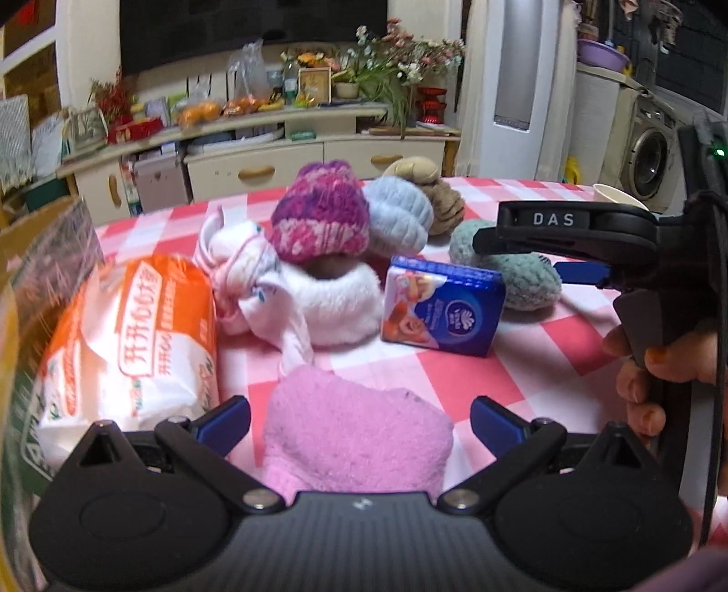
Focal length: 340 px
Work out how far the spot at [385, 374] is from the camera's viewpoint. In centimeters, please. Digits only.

19.8

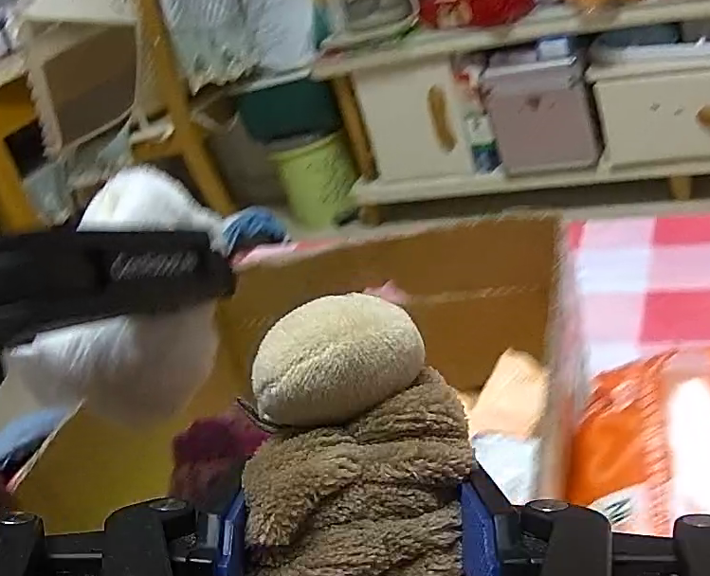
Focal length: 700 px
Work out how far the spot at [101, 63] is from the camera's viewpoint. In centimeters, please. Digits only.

153.9

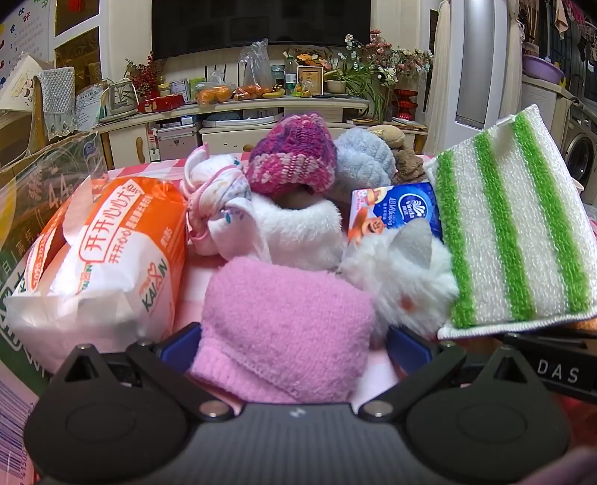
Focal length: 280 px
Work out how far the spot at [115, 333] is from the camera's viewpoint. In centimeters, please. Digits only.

9.4

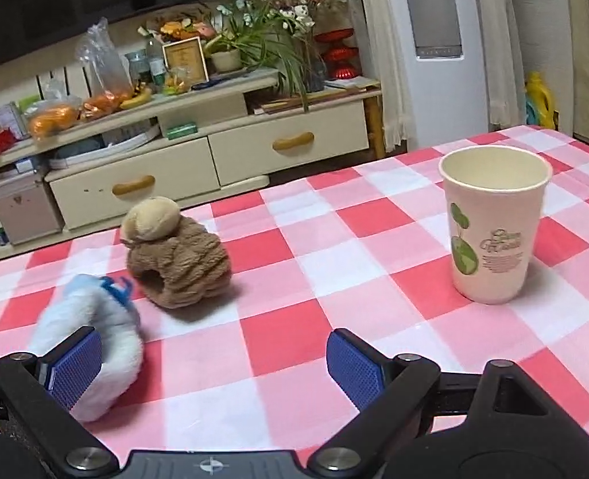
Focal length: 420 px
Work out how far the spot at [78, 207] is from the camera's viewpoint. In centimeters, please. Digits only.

123.1

